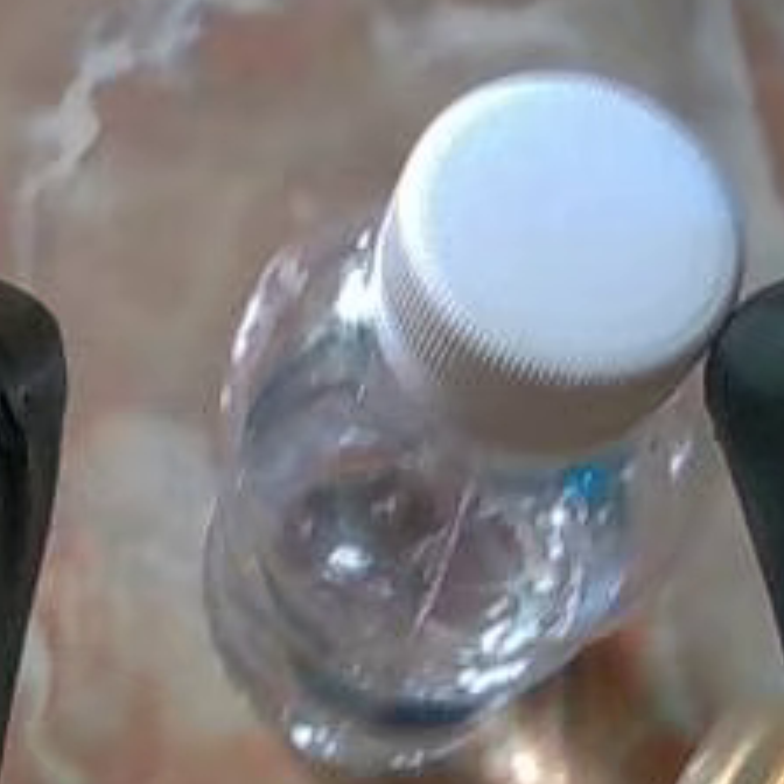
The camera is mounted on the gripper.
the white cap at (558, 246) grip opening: 1.1 inches.
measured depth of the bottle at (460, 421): 4.7 inches.
